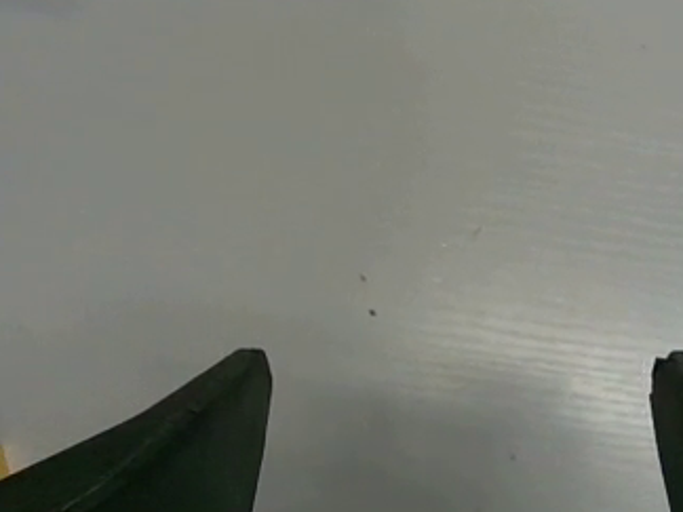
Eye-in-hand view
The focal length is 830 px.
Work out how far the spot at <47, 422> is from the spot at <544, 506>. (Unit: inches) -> Approximately 6.6 inches
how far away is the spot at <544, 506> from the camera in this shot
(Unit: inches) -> Approximately 10.3 inches
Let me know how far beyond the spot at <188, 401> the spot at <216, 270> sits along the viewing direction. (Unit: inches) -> Approximately 6.8 inches
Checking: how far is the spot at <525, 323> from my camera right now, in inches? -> Approximately 10.7 inches
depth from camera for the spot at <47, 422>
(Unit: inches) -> Approximately 11.6 inches
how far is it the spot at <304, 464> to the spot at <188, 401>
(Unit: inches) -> Approximately 6.4 inches
